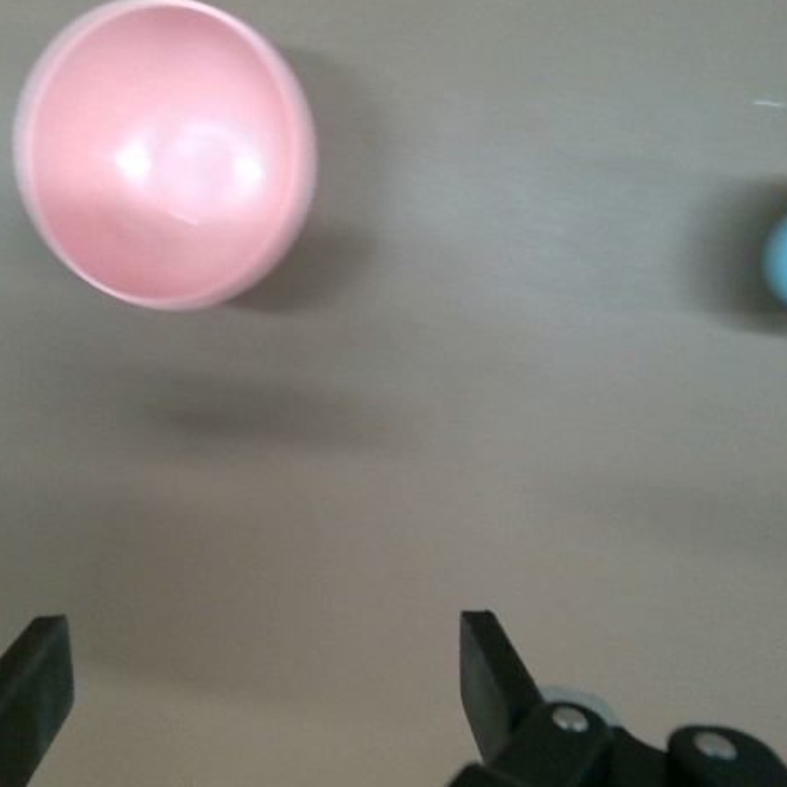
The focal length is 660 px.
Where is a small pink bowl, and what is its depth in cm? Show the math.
Position in the image: (164, 134)
Opposite edges: (16, 152), (314, 152)
Apparent span = 314 - 16 = 298 px
True span ≈ 14.0 cm
Distance = focal length × true span / apparent span = 660 × 14.0 / 298 = 31.0 cm
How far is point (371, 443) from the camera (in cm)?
36.8
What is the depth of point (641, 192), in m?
0.33
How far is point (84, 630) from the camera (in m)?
0.42
